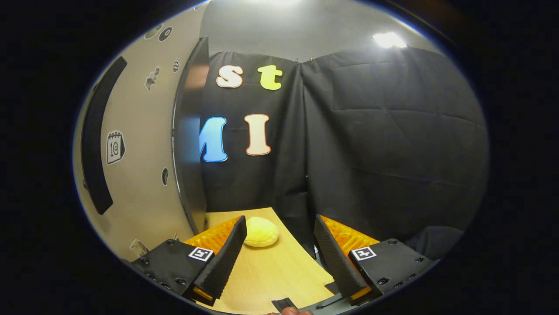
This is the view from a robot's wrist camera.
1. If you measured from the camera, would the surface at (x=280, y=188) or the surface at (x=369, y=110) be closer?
The surface at (x=369, y=110) is nearer.
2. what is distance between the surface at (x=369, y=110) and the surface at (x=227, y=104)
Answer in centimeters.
I'd say 91.5 cm.
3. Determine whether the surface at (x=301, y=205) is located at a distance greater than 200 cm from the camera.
nope
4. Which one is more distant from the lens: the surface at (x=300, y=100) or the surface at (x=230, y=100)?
Probably the surface at (x=300, y=100).
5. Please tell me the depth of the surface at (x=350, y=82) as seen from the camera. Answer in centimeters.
73.5 cm.
